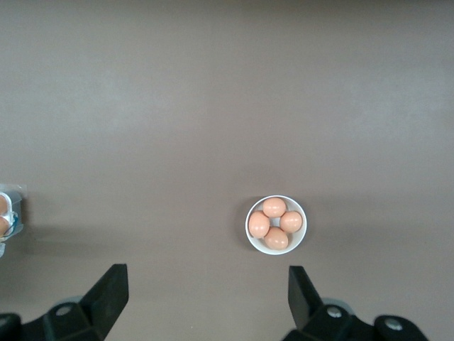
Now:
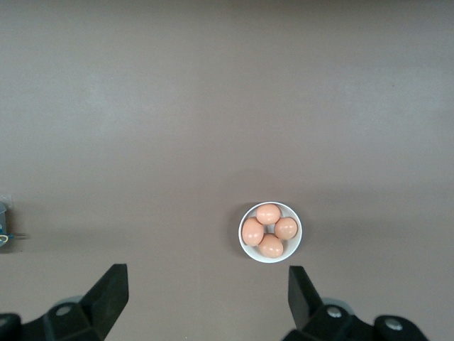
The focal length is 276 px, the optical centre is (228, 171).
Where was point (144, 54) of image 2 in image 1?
[157, 51]
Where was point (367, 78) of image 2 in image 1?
[372, 78]
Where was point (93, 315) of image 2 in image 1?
on the gripper
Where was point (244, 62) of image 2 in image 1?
[253, 60]
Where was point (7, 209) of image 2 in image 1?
[22, 198]
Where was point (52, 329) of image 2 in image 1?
on the gripper
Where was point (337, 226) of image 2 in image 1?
[341, 221]
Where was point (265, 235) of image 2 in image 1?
[271, 228]
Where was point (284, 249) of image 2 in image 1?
[289, 242]
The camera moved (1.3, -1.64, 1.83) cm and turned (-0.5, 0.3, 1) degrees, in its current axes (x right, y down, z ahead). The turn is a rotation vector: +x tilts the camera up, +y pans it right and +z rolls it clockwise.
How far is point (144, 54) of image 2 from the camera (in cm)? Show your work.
In image 1: (157, 51)
Lens distortion: small
Corrected for the turn = (157, 51) rotated by (0.5, -0.3, -1) degrees = (153, 49)
Parallax in x = 153 − 144 = 9 px, too small to triangulate
Depth ≈ 51.2 cm
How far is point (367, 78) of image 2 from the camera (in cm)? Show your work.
In image 1: (372, 78)
Lens distortion: small
Corrected for the turn = (372, 78) rotated by (0.5, -0.3, -1) degrees = (369, 73)
Parallax in y = 73 − 78 = -5 px, too small to triangulate
Depth ≈ 52.3 cm
